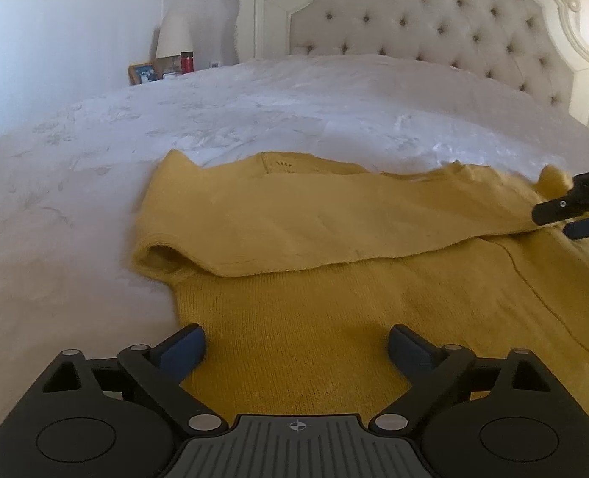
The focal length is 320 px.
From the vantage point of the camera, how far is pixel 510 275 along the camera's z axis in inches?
6.16

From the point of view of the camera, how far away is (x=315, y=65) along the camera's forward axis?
936 millimetres

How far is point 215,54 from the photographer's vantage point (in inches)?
52.34

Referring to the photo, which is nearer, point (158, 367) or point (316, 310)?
point (158, 367)

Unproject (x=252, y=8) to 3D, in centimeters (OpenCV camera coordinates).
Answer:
(-18.1, -101.4, 111.7)

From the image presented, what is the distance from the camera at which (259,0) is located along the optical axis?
3.580ft

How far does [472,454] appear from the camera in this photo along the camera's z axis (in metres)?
0.045

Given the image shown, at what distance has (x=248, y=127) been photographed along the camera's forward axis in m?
0.368

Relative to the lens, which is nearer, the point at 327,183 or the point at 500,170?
the point at 327,183

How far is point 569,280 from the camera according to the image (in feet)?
0.498

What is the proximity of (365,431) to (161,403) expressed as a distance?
0.156 ft

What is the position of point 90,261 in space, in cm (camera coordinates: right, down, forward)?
(-11.3, 1.0, 15.1)

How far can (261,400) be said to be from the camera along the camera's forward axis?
0.319ft

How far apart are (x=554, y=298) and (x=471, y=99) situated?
0.782 metres

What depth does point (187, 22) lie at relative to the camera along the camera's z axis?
1248mm

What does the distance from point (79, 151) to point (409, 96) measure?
70.0cm

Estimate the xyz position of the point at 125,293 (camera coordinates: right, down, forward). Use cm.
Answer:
(-8.0, 2.4, 13.4)

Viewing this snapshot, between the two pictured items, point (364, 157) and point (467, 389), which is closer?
point (467, 389)

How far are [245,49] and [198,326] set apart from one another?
1422 millimetres

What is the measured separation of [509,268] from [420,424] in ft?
0.484

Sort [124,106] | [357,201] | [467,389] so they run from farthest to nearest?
[124,106] → [357,201] → [467,389]

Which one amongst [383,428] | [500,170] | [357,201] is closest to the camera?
[383,428]

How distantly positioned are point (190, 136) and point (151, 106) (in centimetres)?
24.3
